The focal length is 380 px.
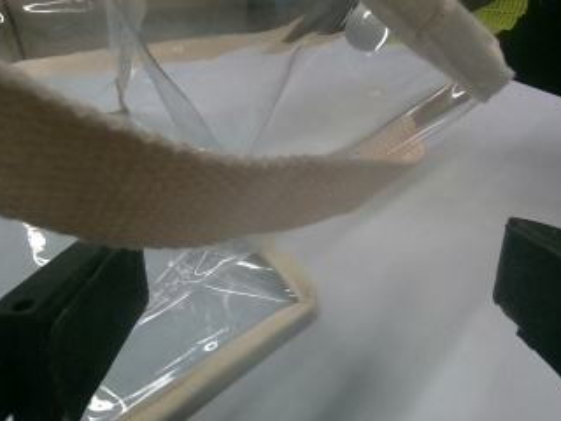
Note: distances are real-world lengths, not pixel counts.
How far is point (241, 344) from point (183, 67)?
1.206 ft

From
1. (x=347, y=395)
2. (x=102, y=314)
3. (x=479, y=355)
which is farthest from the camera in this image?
(x=479, y=355)

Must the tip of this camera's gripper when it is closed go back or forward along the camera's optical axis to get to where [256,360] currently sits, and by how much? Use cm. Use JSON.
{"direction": "forward", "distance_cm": 5.5}

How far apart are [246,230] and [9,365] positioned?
4.4 centimetres

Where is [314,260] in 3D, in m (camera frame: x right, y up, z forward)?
(0.020, -0.029, 0.220)

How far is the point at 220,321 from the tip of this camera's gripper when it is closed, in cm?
8.7

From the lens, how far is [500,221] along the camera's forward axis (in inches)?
10.80

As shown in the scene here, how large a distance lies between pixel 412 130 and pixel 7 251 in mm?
203

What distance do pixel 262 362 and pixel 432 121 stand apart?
12.2 centimetres

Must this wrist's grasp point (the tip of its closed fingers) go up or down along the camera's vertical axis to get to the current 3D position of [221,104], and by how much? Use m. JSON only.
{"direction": "up", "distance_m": 0.111}

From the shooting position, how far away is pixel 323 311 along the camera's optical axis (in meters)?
0.195

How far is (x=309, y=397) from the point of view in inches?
6.30

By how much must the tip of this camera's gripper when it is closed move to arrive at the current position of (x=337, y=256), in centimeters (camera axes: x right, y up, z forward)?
(2.4, -2.0, 11.2)

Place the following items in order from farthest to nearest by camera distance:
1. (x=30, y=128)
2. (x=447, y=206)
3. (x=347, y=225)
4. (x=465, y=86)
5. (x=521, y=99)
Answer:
(x=521, y=99), (x=447, y=206), (x=347, y=225), (x=465, y=86), (x=30, y=128)

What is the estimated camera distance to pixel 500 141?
37.6cm

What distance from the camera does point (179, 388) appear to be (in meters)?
0.146

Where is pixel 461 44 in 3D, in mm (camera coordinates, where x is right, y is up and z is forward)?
(43, 39, 89)

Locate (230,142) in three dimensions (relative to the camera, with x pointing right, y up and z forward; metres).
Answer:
(-0.041, 0.056, 0.317)

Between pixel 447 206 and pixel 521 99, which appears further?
pixel 521 99

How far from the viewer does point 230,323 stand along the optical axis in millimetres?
178

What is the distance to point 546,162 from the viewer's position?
0.356m

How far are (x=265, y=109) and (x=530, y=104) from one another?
34.0cm

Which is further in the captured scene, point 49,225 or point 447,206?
point 447,206

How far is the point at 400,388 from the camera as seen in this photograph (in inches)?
6.64

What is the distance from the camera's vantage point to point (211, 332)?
0.173 meters

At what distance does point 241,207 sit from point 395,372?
0.472ft

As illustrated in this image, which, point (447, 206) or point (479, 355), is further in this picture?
point (447, 206)
